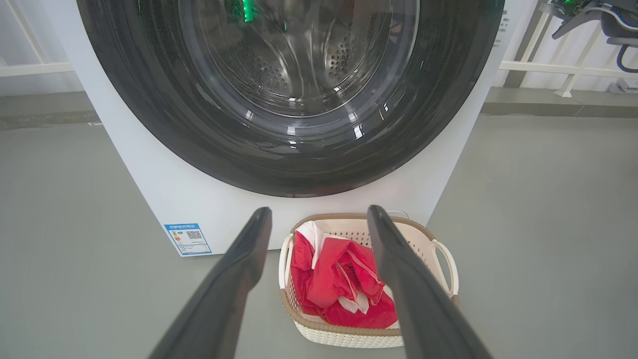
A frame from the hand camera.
### Which is the far one, the white rail seen at [548, 65] or point [56, 232]?
the white rail seen at [548, 65]

### Would you say point [461, 227] lies more than 160 centimetres from where the camera is?
no

### What's the range from the camera to point [471, 243], in cm? Say it as you would aloud.
sixty-seven centimetres

### what depth is point [240, 29] at
(in cm) Say it as you would aloud.
thirty-one centimetres

